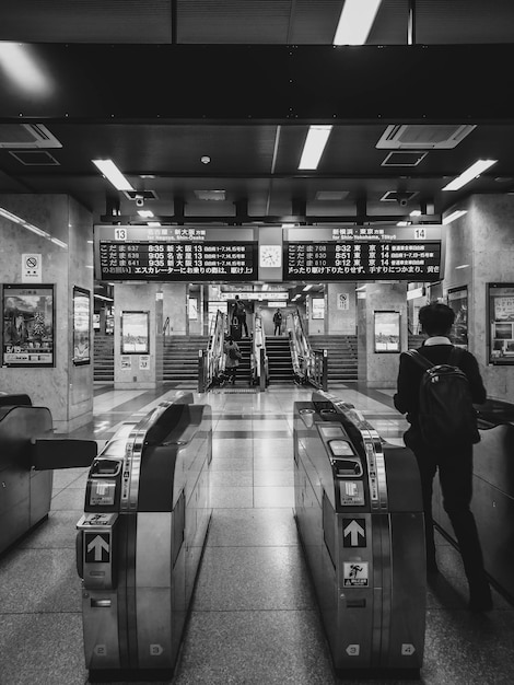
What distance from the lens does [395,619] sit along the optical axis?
78.0 inches

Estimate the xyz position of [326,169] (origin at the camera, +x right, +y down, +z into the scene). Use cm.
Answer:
(96, -239, 614)

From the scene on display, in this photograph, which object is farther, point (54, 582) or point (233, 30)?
point (233, 30)

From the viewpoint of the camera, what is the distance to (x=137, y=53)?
97.0 inches

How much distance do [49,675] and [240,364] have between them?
1382 cm

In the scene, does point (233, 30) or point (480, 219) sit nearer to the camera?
point (233, 30)

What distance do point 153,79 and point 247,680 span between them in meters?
3.07

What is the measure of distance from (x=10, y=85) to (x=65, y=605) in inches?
118

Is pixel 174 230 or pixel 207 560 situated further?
pixel 174 230

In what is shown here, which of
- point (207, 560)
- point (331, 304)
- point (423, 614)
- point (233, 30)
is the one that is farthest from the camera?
point (331, 304)

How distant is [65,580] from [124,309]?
448 inches

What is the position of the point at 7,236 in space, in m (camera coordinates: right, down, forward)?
(-3.92, -1.65, 6.97)

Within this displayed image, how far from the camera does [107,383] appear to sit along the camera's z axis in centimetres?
1527

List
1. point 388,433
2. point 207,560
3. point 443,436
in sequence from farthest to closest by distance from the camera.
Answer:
point 388,433 → point 207,560 → point 443,436

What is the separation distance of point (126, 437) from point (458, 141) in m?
4.72

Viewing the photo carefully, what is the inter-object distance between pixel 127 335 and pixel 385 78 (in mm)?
12148

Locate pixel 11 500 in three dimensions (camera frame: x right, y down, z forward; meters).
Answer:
(-1.82, 1.17, 3.30)

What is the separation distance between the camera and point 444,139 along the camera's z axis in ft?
15.9

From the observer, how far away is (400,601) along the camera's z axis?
1969mm

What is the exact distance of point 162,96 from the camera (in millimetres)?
2527

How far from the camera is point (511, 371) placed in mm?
6793

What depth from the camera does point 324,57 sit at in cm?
249

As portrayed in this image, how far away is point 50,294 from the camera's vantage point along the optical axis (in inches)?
276
